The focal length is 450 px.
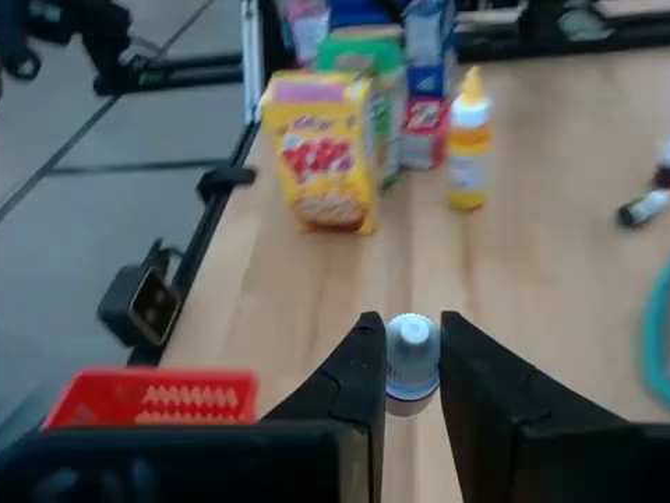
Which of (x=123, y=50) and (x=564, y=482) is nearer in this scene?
(x=564, y=482)

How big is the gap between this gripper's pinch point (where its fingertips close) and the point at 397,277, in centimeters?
24.7

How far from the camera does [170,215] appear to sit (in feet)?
6.058

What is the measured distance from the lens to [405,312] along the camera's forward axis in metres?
0.327

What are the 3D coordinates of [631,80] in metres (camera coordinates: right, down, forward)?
(0.346, -0.200, 0.502)

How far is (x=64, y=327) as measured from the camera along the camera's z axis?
150.6 cm

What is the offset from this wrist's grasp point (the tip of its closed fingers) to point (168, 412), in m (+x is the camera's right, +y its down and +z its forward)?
(-0.118, 0.078, 0.170)

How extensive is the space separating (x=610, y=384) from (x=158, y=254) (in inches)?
13.08

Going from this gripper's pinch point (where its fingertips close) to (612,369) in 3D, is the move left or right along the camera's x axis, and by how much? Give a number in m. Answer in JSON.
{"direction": "right", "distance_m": 0.155}

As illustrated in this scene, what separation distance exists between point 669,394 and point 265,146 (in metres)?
0.440

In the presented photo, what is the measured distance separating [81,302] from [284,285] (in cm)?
146.5

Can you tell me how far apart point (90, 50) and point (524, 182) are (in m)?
0.609

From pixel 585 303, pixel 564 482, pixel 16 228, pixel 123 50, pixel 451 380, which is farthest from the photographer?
pixel 16 228

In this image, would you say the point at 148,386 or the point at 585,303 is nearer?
the point at 148,386

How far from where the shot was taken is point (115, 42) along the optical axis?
2.125ft

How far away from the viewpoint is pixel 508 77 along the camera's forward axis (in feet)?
1.809

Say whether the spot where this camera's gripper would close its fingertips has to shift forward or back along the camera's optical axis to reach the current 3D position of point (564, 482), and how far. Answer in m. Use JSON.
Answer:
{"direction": "back", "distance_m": 0.062}

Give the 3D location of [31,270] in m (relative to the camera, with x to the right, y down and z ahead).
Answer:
(-1.122, 0.070, 1.743)

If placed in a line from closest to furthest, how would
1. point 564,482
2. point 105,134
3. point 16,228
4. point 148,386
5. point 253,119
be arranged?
point 564,482, point 148,386, point 253,119, point 16,228, point 105,134

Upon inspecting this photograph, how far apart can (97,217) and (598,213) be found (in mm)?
1964

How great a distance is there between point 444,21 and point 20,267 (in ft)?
6.149

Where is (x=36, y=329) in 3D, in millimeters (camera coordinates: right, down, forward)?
(-965, 252, 1523)

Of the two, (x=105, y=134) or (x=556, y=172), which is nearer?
(x=556, y=172)

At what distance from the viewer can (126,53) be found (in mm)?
668

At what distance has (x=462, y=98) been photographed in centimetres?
33.7

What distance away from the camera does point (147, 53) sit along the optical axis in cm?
68.6

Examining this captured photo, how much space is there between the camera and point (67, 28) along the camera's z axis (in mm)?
607
